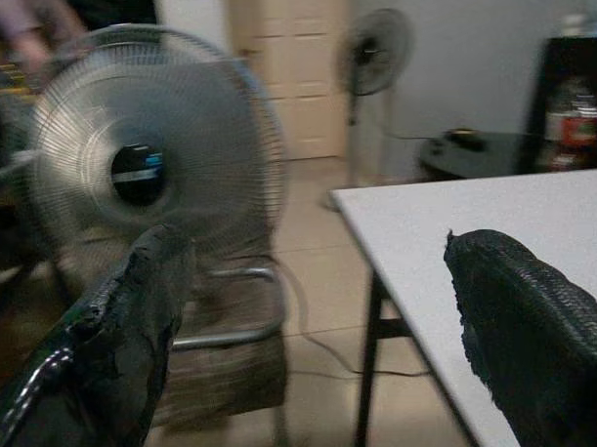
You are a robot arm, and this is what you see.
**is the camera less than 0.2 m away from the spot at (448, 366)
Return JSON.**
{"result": false}

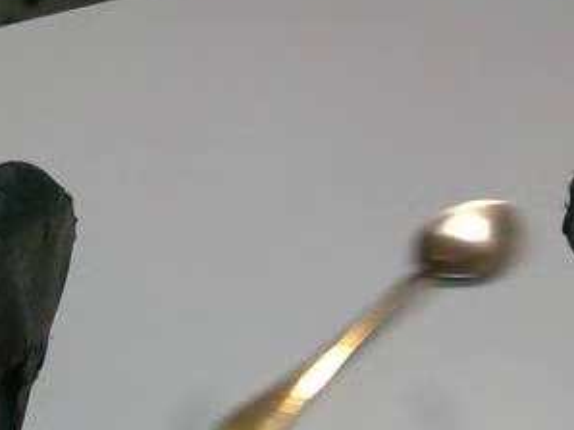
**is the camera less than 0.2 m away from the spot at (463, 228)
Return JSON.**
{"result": false}

